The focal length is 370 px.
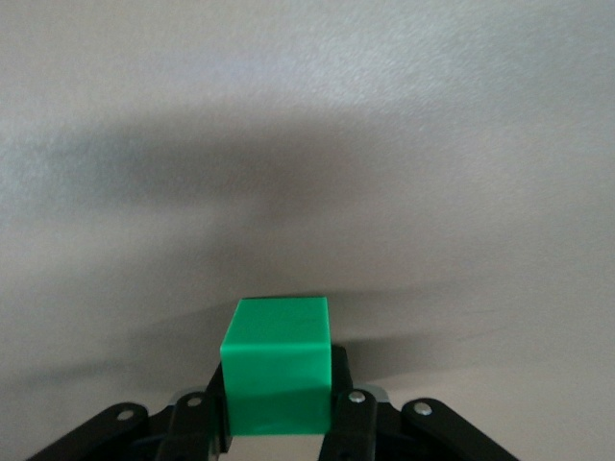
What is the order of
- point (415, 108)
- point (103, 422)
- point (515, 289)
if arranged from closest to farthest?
point (103, 422), point (415, 108), point (515, 289)

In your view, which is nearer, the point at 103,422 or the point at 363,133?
the point at 103,422

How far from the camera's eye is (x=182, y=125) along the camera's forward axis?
12.6 cm

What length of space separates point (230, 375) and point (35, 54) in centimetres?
12.1

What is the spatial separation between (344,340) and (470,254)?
6.0 cm

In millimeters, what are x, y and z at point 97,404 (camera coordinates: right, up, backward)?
(-92, -75, -160)

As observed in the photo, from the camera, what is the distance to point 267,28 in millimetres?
118

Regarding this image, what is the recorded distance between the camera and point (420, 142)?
5.07 inches

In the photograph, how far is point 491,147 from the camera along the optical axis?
0.129 m

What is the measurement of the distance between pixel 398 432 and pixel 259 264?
73 mm

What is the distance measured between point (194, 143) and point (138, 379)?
0.337 ft

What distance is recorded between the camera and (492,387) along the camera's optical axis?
159 millimetres

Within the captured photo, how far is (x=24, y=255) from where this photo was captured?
13.9 cm

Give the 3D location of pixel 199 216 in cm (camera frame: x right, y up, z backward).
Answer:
(-4.0, 0.6, -13.6)

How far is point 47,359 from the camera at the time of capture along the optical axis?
0.153 m

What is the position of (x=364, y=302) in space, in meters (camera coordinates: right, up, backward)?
(0.022, -0.028, -0.147)

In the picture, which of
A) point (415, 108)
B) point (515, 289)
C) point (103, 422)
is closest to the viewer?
point (103, 422)

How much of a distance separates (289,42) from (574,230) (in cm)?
12.4

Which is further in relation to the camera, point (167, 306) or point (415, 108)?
point (167, 306)

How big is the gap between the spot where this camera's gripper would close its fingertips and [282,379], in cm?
4.7

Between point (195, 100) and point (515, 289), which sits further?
point (515, 289)

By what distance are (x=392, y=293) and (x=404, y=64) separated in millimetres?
83

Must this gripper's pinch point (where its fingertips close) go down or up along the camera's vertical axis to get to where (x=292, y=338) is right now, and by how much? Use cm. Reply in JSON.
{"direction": "up", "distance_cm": 2.5}

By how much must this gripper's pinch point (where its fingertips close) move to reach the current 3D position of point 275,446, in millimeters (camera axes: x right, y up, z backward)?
(-5, -38, -4)

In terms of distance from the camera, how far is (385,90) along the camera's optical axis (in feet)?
0.405

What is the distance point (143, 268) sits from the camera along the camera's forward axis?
0.141 metres

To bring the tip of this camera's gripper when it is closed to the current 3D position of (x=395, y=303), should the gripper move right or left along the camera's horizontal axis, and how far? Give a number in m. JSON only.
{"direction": "right", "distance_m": 0.045}
